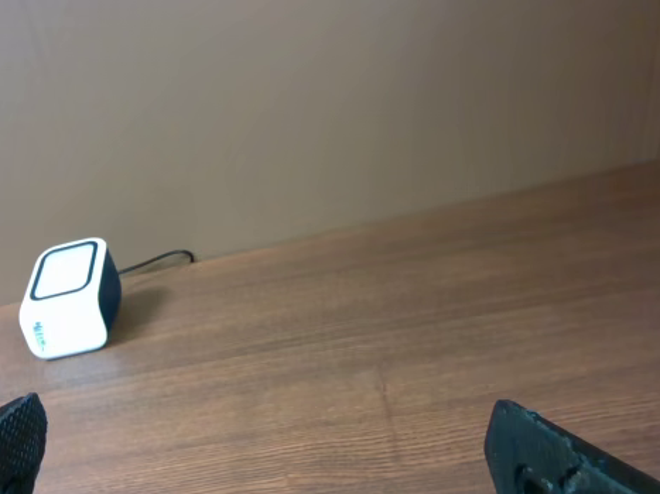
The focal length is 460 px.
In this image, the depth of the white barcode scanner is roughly 19.1 inches.
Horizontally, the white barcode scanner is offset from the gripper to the left.
